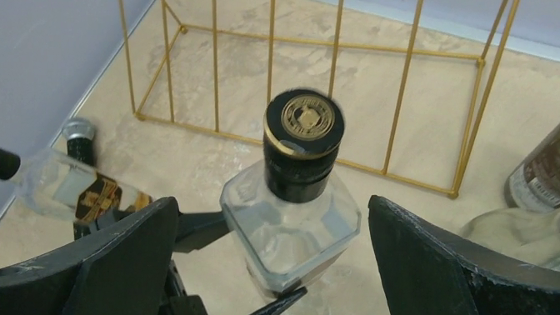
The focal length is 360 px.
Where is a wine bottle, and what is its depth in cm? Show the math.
Pixel: (62, 187)
Edge pixels: (32, 209), (59, 152)
Span in pixels = √((59 - 32)² + (209 - 152)²) = 63 px
True span ≈ 6.6 cm
Depth = focal length · true span / span in pixels = 360 · 6.6 / 63 = 37.7 cm
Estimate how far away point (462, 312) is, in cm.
6.6
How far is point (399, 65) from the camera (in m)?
0.530
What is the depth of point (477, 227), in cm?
28.6
